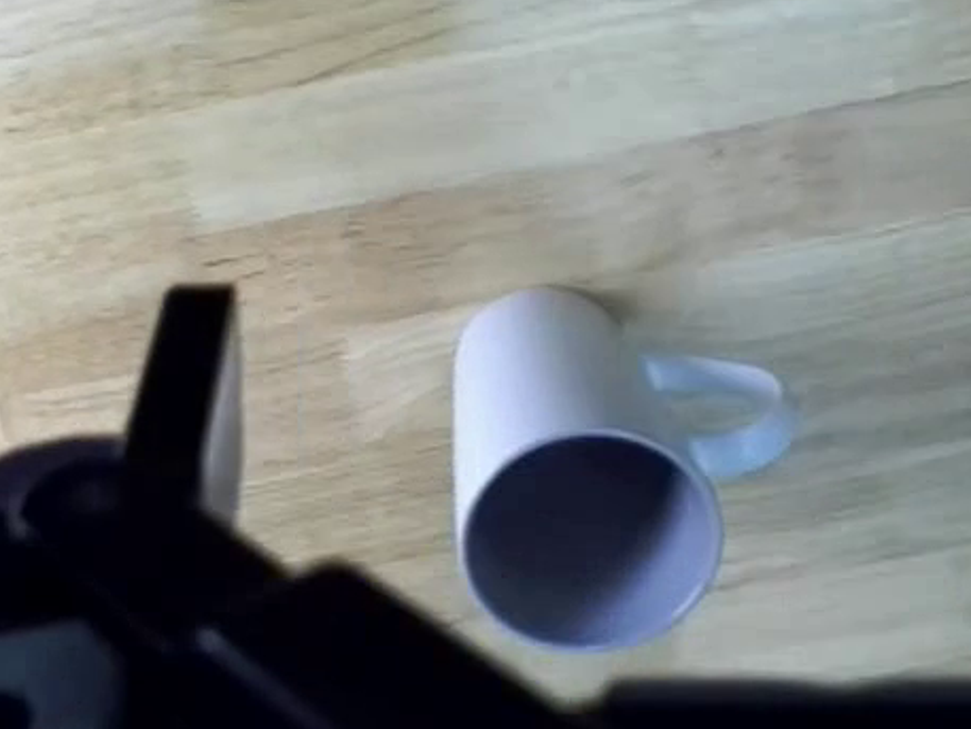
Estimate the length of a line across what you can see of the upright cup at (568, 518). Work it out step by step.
Real span ~ 10.6 cm
Edge pixels: (518, 634), (640, 351)
Span in the image = sqrt((640 - 518)**2 + (634 - 351)**2) = 308 px
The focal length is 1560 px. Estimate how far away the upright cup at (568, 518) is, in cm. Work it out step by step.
Distance = focal length * real span / span in the image = 1560 * 10.6 / 308 = 53.7 cm
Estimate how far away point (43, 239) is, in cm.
59.7
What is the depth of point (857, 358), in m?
0.619
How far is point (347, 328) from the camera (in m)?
0.611
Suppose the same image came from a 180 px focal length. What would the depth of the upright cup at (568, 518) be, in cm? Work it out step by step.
Distance = focal length * real span / span in the image = 180 * 10.6 / 308 = 6.2 cm
